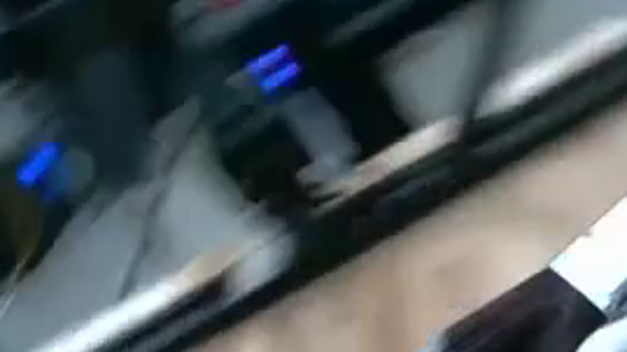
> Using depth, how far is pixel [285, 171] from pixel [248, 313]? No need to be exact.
The direct distance between pixel [285, 171] and pixel [248, 313] works out to 133 mm.
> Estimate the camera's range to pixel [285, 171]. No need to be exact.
Pixel [285, 171] has a depth from the camera of 639 mm.
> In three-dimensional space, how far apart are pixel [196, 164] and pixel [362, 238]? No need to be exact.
As the crow flies, pixel [196, 164] to pixel [362, 238] is 146 mm.
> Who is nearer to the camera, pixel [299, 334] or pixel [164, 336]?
In the comparison between pixel [299, 334] and pixel [164, 336], the closer to the camera is pixel [299, 334].
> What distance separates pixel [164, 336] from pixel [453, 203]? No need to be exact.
distance from pixel [164, 336] to pixel [453, 203] is roughly 287 mm
